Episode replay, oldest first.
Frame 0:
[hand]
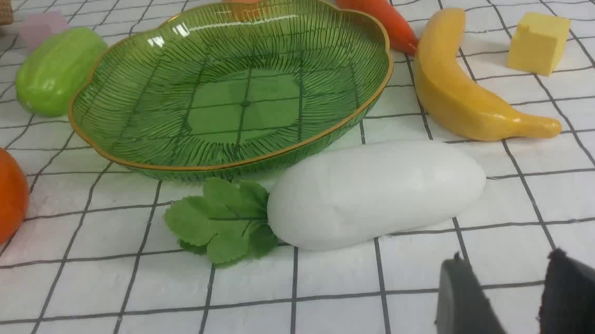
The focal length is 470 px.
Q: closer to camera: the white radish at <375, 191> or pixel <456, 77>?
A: white radish at <375, 191>
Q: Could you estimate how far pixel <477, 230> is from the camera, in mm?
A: 271
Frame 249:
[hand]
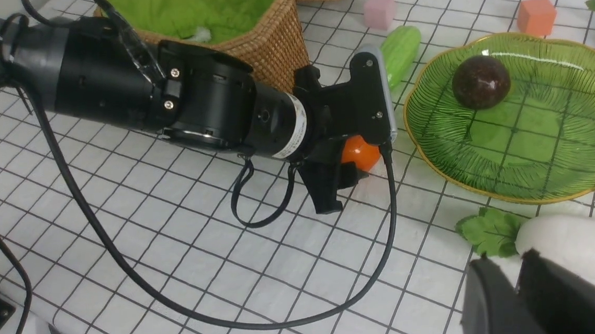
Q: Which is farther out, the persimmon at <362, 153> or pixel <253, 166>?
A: pixel <253, 166>
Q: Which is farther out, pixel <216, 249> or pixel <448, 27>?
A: pixel <448, 27>
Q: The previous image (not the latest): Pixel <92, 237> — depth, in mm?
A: 313
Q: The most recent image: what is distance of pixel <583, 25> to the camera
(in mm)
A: 629
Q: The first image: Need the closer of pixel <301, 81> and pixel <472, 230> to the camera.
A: pixel <472, 230>
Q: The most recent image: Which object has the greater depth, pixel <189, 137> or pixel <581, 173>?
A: pixel <581, 173>
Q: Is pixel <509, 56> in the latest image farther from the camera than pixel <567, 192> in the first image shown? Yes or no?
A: yes
